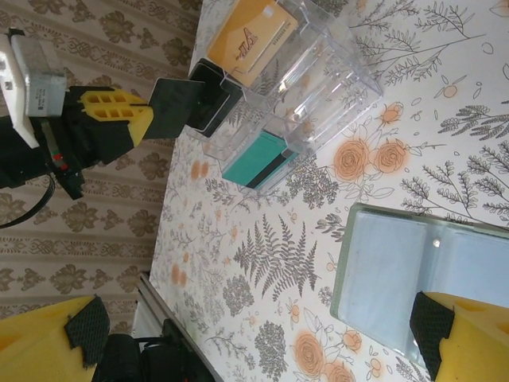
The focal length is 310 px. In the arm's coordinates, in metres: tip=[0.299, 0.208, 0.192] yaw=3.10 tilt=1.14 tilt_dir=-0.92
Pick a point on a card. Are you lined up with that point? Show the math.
Card: at (257, 27)
Spot straight below the gripper: (486, 299)
Offset right in the picture ≈ -0.100 m
Offset up in the picture ≈ 0.245 m
Picture right, in the arm's axes = (cos(yaw), sin(yaw)) = (cos(3.10), sin(3.10)) = (-0.999, 0.042)
Picture up, in the arm's axes = (-sin(yaw), cos(yaw)) = (-0.042, -0.999)
Move = offset right × picture right + offset up × picture up = -0.100 × (-0.999, 0.042) + 0.245 × (-0.042, -0.999) = (0.090, -0.249) m
Goal = tip + move = (0.299, 0.208) + (0.090, -0.249) = (0.389, -0.041) m
Length of the move = √(0.090² + (-0.249)²) = 0.265 m
Lined up (within 0.02 m)? 0.265 ≥ 0.02, so no
